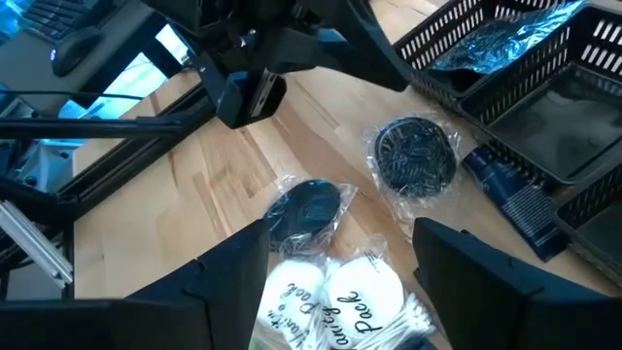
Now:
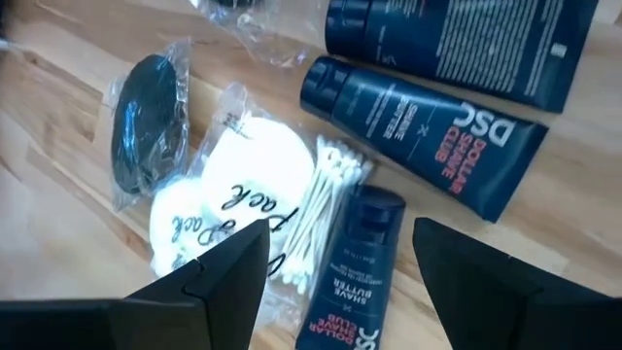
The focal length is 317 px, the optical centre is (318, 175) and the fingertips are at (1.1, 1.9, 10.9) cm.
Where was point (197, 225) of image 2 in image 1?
[306, 297]
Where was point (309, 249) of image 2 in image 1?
out of view
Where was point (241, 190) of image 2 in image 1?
[356, 296]
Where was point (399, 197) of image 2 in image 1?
out of view
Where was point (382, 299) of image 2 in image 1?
out of view
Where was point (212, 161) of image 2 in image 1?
[343, 270]
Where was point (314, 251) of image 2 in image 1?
out of view
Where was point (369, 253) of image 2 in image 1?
out of view
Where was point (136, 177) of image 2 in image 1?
[280, 243]
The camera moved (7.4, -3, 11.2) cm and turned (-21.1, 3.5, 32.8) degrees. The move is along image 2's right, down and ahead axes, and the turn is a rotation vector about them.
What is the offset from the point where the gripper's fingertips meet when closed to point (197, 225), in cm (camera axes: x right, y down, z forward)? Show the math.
Same point in image 1: (306, 297)
Lens distortion: small
Corrected for the turn = (306, 297) rotated by (21.1, -3.5, -32.8) degrees = (321, 174)
Parallax in x = 321 - 197 = 124 px
Pixels from centre = 321 - 318 = 3 px
Depth = (focal length × move right - pixels from centre × move ahead) / parallax = (317 × 7.4 - 3 × 11.2) / 124 = (2345.8 - 33.6) / 124 = 2312.2 / 124 = 18.6 cm
Right of the camera = (x - centre x) × depth / focal length = (197 - 318) × 18.6 / 317 = -7.1 cm
Down from the camera = (y - centre y) × depth / focal length = (225 - 175) × 18.6 / 317 = 2.9 cm
Offset = (right, down, depth) - fingertips = (-7.1, 2.9, 18.6) - (1.1, 1.9, 10.9) = (-8.2, 1.0, 7.7) cm
Between the fingers? no
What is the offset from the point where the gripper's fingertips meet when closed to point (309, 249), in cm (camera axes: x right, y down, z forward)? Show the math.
Same point in image 1: out of view, so can't triangulate
Depth by eye ≈ 16.0 cm
Right of the camera = (x - centre x) × depth / focal length = (309 - 318) × 16.0 / 317 = -0.5 cm
Down from the camera = (y - centre y) × depth / focal length = (249 - 175) × 16.0 / 317 = 3.7 cm
Offset = (right, down, depth) - fingertips = (-0.5, 3.7, 16.0) - (1.1, 1.9, 10.9) = (-1.6, 1.8, 5.1) cm
Between the fingers? no
